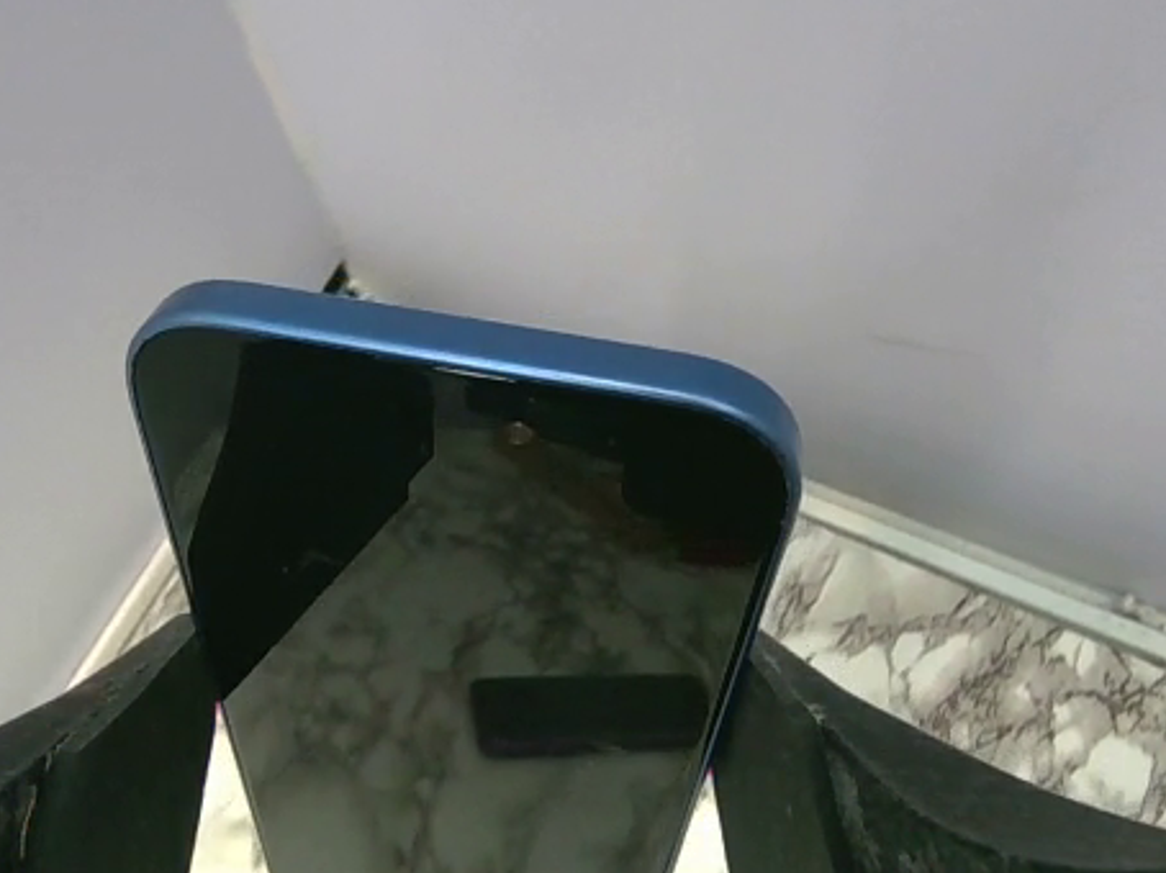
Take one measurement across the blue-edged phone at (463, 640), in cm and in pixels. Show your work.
Real size ≈ 6.8 cm
Edge pixels: (190, 595), (727, 685)
Apparent size = √((727 - 190)² + (685 - 595)²) = 544 px
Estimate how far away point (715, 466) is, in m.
0.10
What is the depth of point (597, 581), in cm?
11.4
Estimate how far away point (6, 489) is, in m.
0.36
